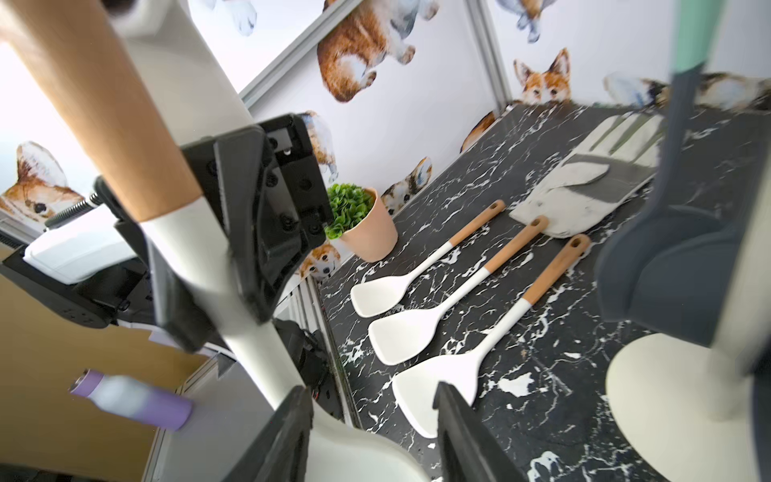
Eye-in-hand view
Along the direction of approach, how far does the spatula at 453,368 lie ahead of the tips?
Approximately 8.1 in
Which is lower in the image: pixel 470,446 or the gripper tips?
Pixel 470,446
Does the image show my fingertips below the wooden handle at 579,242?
Yes
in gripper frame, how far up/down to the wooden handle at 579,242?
Down: 3.4 in
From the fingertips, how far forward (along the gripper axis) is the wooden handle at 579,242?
Approximately 11.6 in
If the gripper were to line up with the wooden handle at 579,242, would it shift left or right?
Right
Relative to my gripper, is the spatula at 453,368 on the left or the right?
Right
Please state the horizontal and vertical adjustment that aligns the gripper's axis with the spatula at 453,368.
Right: 4.4 in; down: 9.1 in
